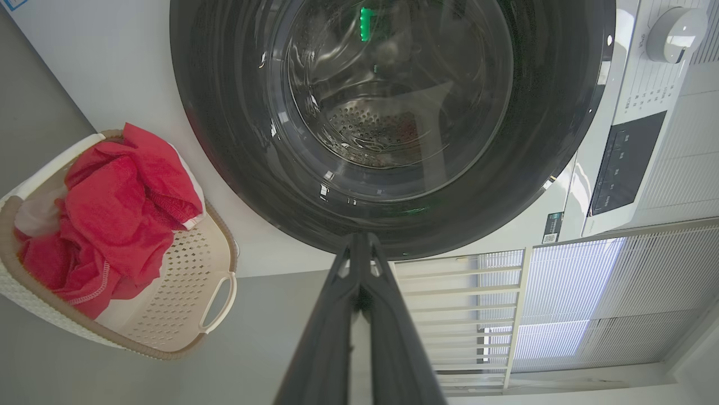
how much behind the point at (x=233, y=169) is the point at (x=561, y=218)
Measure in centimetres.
Approx. 6.4cm.
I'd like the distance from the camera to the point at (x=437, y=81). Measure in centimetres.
Approx. 34.4cm.
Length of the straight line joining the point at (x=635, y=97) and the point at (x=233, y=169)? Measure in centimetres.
Approx. 51.7cm.
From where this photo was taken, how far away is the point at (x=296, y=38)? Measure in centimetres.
Approx. 32.4cm.
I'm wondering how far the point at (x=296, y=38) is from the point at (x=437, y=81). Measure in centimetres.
Approx. 18.2cm.
